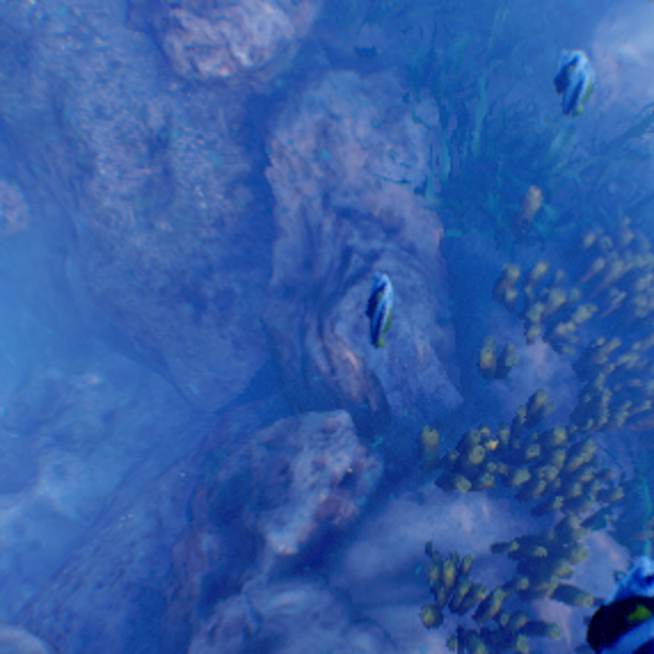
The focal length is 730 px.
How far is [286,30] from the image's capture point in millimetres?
9391

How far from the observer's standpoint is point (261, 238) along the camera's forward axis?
1020 cm

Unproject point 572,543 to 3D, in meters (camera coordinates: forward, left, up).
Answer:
(6.68, -2.42, -2.13)

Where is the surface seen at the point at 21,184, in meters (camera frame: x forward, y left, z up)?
(11.85, 4.20, 1.92)

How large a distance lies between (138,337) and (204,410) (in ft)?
4.69

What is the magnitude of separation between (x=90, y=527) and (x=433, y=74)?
781 cm

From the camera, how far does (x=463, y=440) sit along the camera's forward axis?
6829mm

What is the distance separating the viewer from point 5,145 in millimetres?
11480

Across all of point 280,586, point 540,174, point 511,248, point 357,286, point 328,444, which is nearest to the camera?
point 280,586

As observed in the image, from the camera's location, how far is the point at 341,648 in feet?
20.2

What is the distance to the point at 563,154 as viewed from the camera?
9.97 metres

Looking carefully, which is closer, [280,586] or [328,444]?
[280,586]

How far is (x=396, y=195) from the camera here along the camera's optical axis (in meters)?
9.22

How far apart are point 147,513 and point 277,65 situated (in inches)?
222

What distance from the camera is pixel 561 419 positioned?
7.79 metres

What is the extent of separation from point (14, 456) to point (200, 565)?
5.81 metres

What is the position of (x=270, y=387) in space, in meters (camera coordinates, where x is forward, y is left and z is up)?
(10.42, 0.69, -0.90)

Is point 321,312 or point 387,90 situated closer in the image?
point 321,312

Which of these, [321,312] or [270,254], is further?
[270,254]

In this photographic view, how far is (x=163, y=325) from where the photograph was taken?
11.0 meters

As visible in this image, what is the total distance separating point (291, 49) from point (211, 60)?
3.30 feet

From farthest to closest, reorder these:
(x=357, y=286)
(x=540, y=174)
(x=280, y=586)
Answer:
(x=540, y=174) → (x=357, y=286) → (x=280, y=586)

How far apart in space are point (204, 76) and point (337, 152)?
1.68 metres
